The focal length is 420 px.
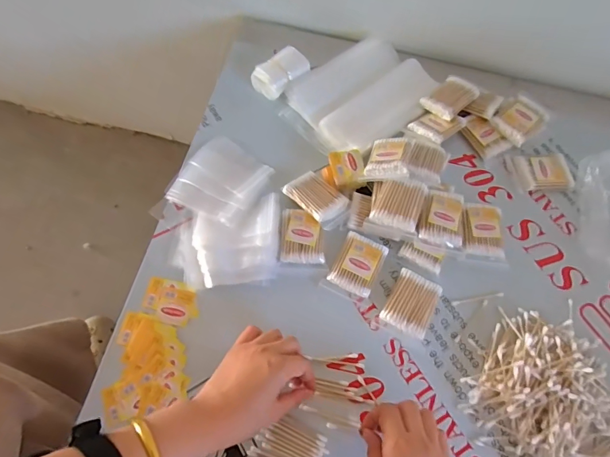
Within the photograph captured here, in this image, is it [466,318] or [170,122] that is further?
[170,122]

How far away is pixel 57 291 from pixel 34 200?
0.775 ft

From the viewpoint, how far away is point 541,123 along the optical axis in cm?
62.7

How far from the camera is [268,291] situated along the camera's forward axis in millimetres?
524

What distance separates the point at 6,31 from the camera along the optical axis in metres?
0.96

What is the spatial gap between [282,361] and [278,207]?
0.21m

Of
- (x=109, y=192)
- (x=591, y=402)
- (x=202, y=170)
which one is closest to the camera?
(x=591, y=402)

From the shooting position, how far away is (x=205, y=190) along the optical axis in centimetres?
56.1

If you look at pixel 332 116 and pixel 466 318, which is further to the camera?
pixel 332 116

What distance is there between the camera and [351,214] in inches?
21.91

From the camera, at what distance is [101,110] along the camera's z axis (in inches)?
43.21

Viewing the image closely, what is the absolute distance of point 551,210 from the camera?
0.60 meters

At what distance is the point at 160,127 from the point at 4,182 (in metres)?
0.39

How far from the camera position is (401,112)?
62.5 centimetres

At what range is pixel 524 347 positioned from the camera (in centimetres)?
49.4

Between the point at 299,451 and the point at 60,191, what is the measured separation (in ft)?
2.87

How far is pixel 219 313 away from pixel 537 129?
0.53 metres

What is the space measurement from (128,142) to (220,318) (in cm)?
73.3

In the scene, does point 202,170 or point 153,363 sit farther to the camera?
point 202,170

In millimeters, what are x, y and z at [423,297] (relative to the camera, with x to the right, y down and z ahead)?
(145, 84, 520)

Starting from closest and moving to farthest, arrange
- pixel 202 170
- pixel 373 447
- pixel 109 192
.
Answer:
1. pixel 373 447
2. pixel 202 170
3. pixel 109 192

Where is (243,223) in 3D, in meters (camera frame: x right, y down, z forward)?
(-0.079, -0.007, 0.539)

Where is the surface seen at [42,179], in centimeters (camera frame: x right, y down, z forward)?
(-64.2, -12.0, 102.5)
